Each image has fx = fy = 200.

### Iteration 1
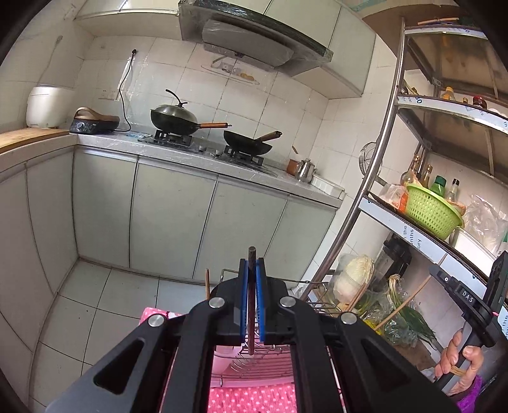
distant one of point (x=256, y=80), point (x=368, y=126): Point (x=256, y=80)

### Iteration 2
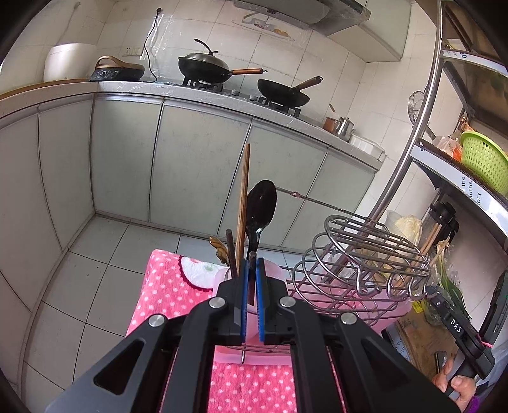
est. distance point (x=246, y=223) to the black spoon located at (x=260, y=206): 0.8 inches
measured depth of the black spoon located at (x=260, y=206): 6.8 inches

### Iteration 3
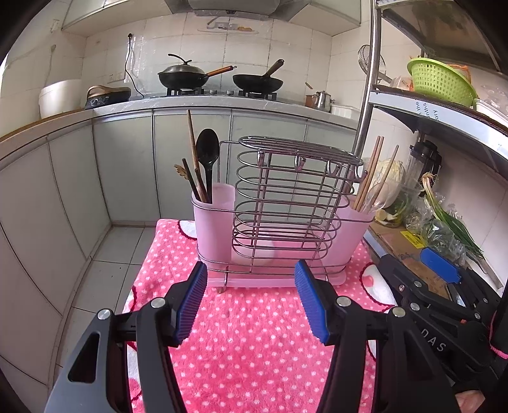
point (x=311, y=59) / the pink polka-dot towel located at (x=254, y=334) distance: 69.3 inches
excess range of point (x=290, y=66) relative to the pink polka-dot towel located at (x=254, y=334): 36.4 inches
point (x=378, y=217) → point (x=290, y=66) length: 53.3 inches
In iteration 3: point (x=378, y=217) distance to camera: 19.8 inches
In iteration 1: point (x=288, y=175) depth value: 52.0 inches
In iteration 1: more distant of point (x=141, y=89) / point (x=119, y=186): Point (x=141, y=89)
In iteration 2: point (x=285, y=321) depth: 2.8 inches
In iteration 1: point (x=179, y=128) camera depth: 37.5 inches
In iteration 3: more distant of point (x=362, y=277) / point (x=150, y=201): Point (x=150, y=201)
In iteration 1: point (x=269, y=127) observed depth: 55.6 inches
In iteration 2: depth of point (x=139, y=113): 26.3 inches
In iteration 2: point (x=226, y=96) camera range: 27.2 inches
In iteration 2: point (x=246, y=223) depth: 6.9 inches
